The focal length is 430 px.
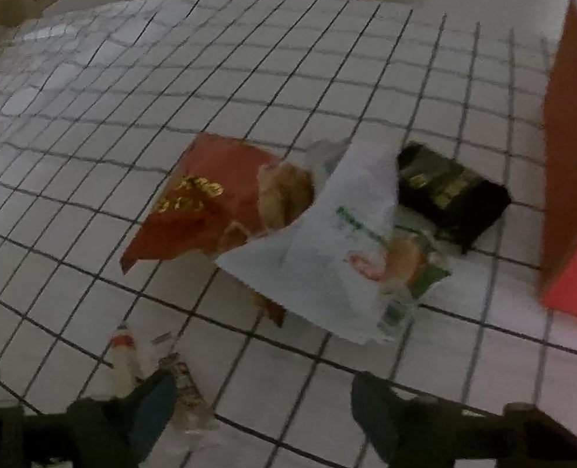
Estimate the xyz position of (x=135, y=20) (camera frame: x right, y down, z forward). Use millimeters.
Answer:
(-201, -294, 514)

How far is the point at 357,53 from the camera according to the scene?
38.5 centimetres

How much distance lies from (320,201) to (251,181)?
1.75 inches

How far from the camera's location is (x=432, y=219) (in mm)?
246

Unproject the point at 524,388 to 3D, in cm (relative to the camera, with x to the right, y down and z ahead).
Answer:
(12.1, 7.5, 18.7)

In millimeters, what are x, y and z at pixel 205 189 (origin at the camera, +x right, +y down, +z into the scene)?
(-41, -22, 211)

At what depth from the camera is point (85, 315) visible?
246 millimetres

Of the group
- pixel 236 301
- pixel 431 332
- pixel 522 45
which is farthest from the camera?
pixel 522 45

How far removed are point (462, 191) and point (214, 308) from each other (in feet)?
0.516

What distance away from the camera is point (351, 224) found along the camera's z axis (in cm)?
19.4

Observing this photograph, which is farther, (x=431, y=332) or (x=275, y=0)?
(x=275, y=0)

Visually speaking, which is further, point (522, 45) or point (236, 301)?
point (522, 45)

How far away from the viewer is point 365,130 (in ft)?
1.032

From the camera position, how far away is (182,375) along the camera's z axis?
20.6cm

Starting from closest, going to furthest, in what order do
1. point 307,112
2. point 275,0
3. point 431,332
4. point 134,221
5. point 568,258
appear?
point 568,258, point 431,332, point 134,221, point 307,112, point 275,0

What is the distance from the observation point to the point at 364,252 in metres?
0.189

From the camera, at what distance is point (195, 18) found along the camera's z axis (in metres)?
0.486

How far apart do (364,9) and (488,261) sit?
347 mm

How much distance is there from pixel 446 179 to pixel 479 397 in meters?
0.124

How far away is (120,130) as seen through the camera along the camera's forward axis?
35.9cm

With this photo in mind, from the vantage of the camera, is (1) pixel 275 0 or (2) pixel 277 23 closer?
(2) pixel 277 23

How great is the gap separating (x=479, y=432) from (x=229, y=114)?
317 millimetres
